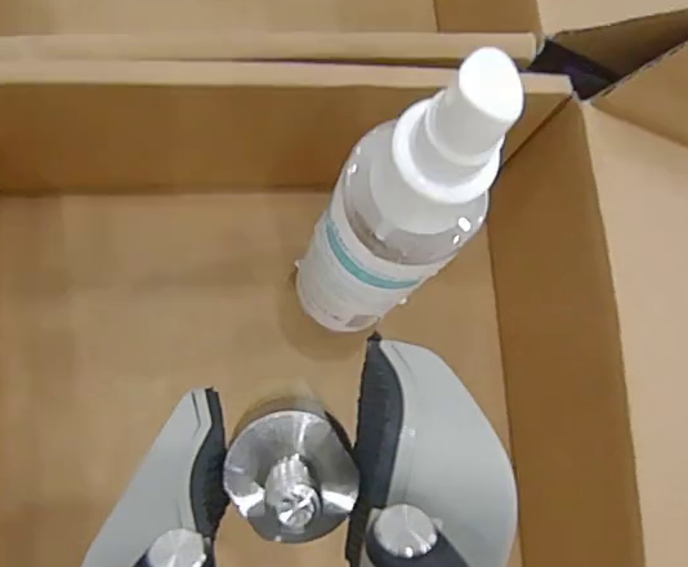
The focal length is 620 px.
- Tell me the distance between the camera and the point at (39,49).
(1) 193mm (2) 80mm (3) 124mm
- 1
- Who is nearer to the camera, the point at (25,318) or the white spray bottle at (415,199)?
(1) the point at (25,318) (2) the white spray bottle at (415,199)
- 2
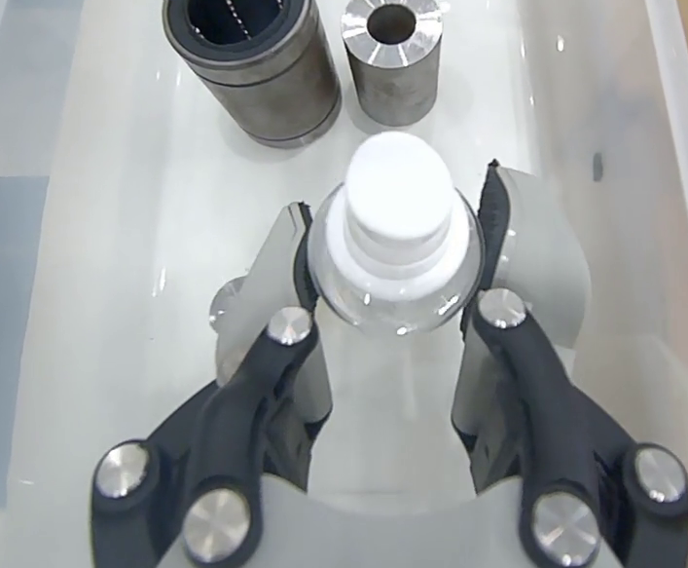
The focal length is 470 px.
- Tell me the distance between the camera and the smaller steel bushing at (394,53).
(1) 157mm (2) 77mm (3) 321mm
- 1
- Who is nearer to the camera, the point at (534,280) or the point at (569,434)?
(1) the point at (534,280) (2) the point at (569,434)
- 2
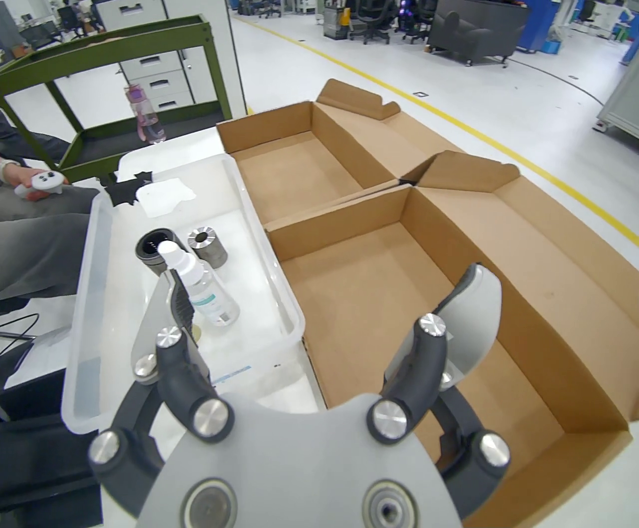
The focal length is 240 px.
- Tell me the distance between the camera and the point at (240,86).
(1) 1688mm (2) 1161mm (3) 799mm (4) 2452mm
- 1
- Who is nearer to the camera, the point at (310,275) or the bottle at (204,291)?
(1) the bottle at (204,291) (2) the point at (310,275)
- 1
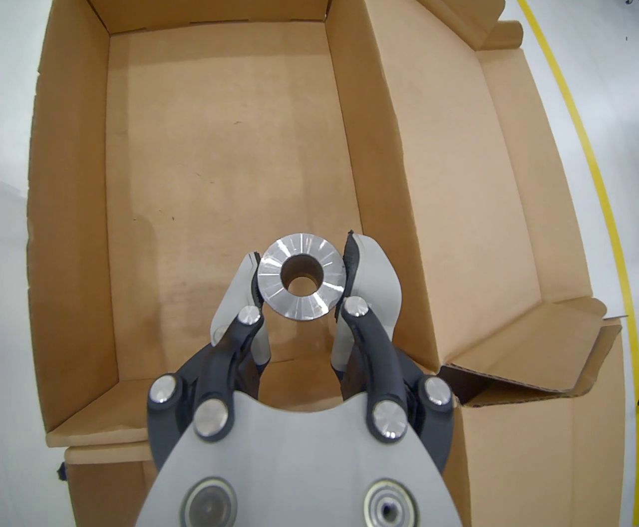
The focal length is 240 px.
- Tell me the distance between the camera and the point at (215,218).
(1) 104mm (2) 191mm
- 2
- Who is nearer to the camera, the point at (526,388) or the point at (123,22)?
(1) the point at (123,22) (2) the point at (526,388)
- 2
